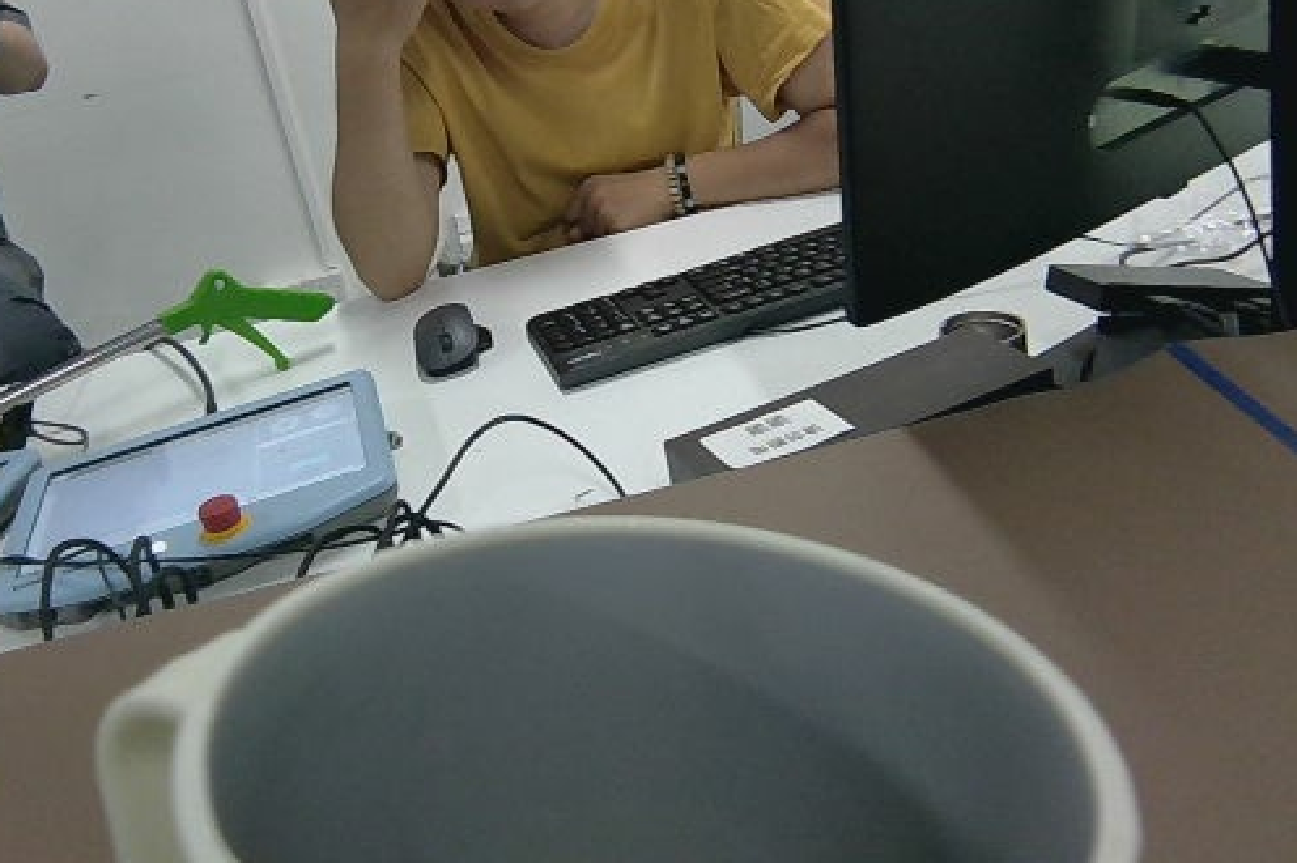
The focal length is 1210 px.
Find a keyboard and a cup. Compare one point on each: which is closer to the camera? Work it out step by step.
Keyboard: pixel (783, 281), depth ≈ 105.7 cm
Cup: pixel (597, 730), depth ≈ 14.9 cm
Compare the depths: 14.9 < 105.7
Answer: cup
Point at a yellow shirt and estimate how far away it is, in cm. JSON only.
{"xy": [707, 19], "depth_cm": 129.9}
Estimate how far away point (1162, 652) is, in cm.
46.2
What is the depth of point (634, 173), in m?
1.331
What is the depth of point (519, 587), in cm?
14.7
